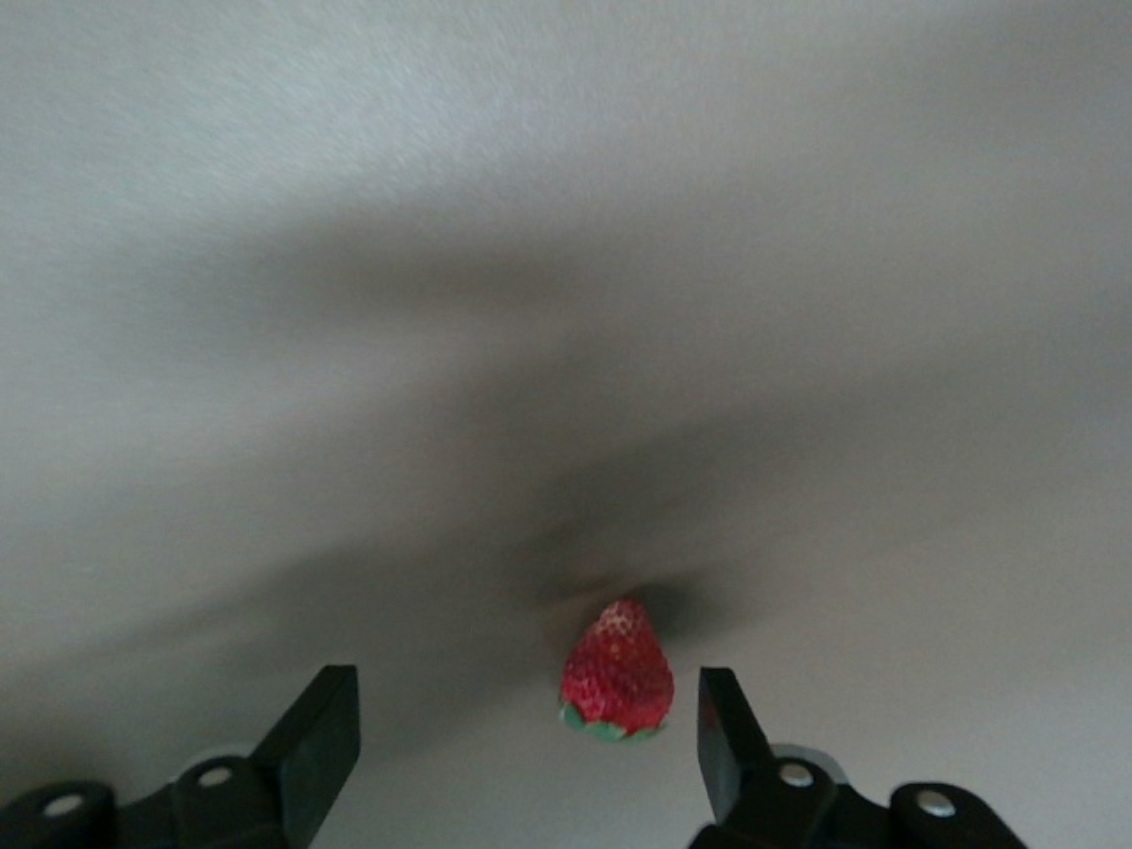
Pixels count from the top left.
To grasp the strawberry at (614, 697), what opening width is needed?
3 cm
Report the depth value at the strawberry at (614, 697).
17 cm
